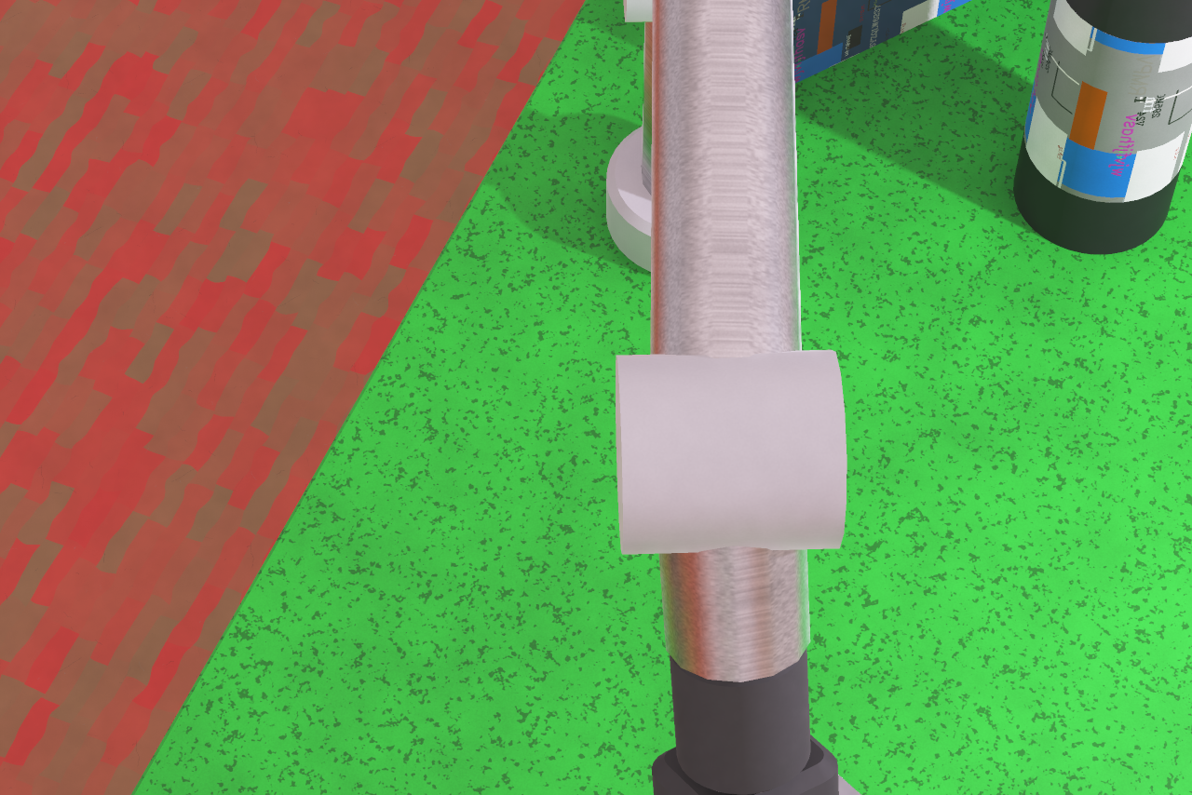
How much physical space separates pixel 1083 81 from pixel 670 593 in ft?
1.518

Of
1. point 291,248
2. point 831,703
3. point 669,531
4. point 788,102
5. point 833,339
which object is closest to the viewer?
point 669,531

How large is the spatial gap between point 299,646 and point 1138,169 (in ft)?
1.441

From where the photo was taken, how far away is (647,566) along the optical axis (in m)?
1.170

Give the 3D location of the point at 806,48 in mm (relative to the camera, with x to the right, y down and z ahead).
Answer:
(104, -173, 1311)

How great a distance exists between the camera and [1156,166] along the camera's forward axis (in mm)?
1219

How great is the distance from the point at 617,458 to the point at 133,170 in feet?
5.549

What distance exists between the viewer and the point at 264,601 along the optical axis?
45.66 inches

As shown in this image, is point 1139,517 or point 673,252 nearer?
point 673,252

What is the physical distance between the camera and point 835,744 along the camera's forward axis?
112.1cm

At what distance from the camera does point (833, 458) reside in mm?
764

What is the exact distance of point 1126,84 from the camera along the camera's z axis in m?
1.167

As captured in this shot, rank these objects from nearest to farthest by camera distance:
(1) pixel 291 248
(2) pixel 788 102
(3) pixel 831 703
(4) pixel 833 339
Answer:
1. (2) pixel 788 102
2. (3) pixel 831 703
3. (4) pixel 833 339
4. (1) pixel 291 248

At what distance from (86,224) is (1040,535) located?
1.397 metres

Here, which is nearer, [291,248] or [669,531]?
[669,531]

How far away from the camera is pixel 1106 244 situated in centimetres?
126.2

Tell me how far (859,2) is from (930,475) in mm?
255

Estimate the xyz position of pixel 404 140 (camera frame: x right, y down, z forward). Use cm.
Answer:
(-17.7, -23.8, 244.8)

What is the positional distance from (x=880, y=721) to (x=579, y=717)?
0.128 m

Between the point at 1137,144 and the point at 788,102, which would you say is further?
the point at 1137,144

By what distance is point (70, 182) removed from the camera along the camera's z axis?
2419mm

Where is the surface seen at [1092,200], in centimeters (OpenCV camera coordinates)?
(23.2, -9.2, 123.6)

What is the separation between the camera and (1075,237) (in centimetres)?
126.1
